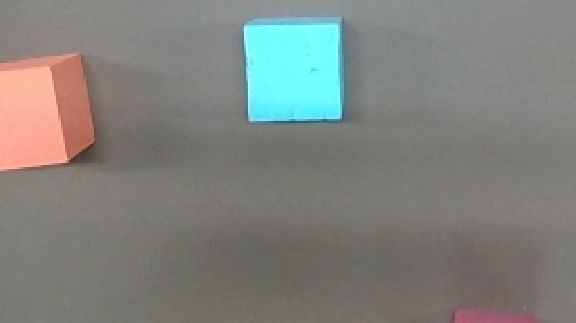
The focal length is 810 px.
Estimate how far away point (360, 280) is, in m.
0.583
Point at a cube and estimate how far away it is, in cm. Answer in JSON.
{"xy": [28, 107], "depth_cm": 49.7}
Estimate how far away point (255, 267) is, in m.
0.581
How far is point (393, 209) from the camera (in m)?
0.573
